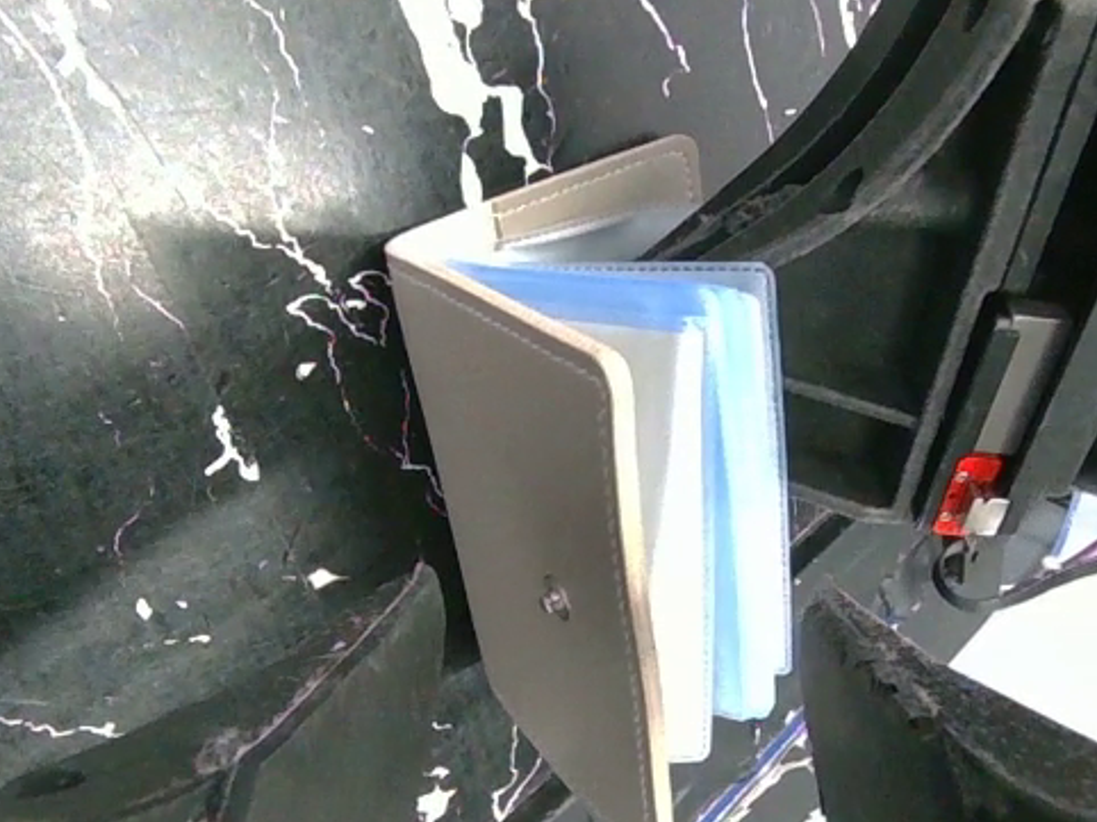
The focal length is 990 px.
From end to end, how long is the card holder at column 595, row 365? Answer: 0.122 m
